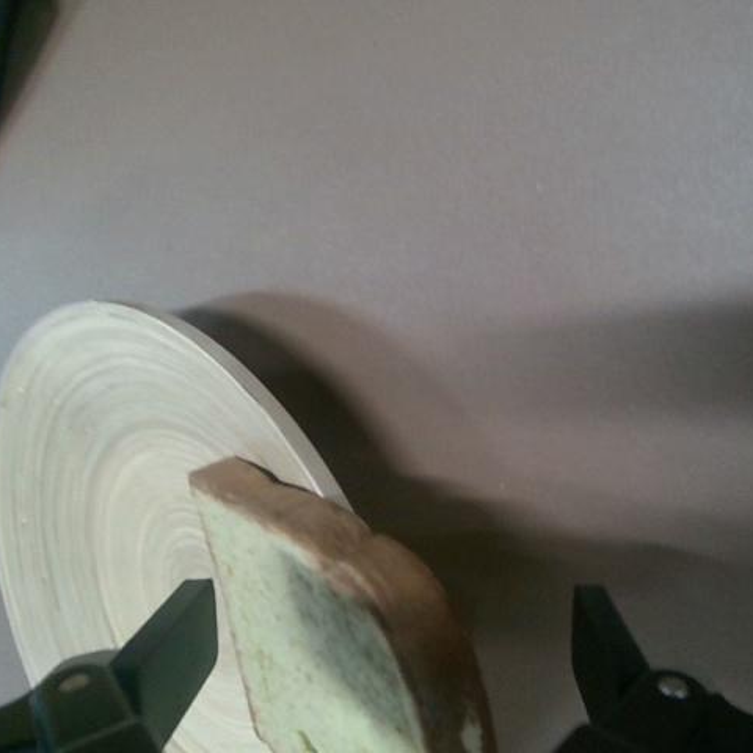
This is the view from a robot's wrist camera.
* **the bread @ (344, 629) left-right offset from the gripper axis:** Left: 14 mm
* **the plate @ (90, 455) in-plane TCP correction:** Left: 169 mm, up: 3 mm
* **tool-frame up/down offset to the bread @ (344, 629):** Down: 3 mm
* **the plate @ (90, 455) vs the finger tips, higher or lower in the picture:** Higher
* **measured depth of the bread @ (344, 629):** 155 mm
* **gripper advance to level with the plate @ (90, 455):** 151 mm
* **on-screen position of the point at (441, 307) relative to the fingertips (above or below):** Above
